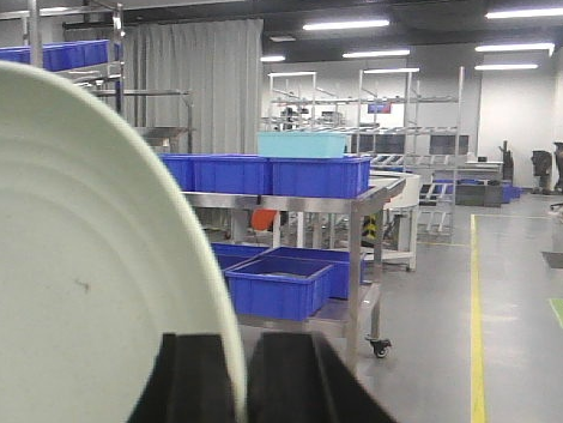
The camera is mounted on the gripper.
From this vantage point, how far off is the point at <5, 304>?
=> 163 millimeters.
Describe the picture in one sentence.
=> A large, pale round object fills the left side in front of a workshop with metal racks, blue bins and a yellow line on the grey floor.
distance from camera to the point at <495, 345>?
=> 3079 millimeters.
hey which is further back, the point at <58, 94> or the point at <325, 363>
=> The point at <58, 94>.
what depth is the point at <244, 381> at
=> 101 millimeters.
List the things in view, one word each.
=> Bins, racks, curtain, lights, floor, gripper
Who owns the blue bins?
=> Can't tell from the photo.
